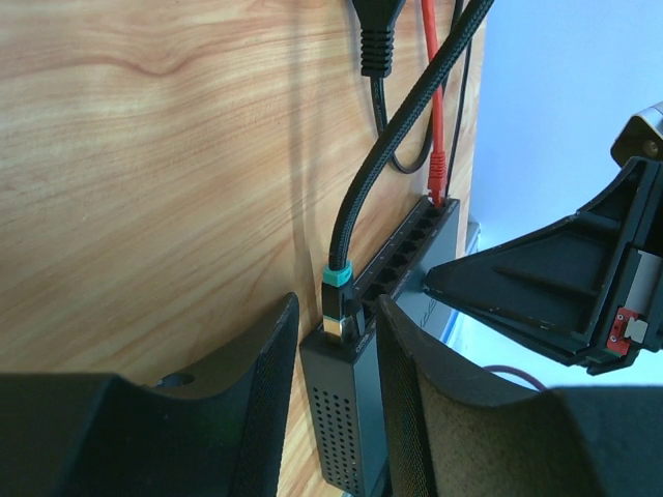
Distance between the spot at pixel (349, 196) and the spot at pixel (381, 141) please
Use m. Roughly 0.021 meters.
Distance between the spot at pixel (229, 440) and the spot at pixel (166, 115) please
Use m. Roughly 0.071 meters.
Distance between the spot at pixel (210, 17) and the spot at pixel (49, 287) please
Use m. Roughly 0.071 meters.
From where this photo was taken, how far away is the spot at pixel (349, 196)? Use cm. 13.4 centimeters or so.
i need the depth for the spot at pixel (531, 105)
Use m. Depth: 0.418 meters.
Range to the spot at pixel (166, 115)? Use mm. The spot at pixel (166, 115) sits about 91 millimeters away.
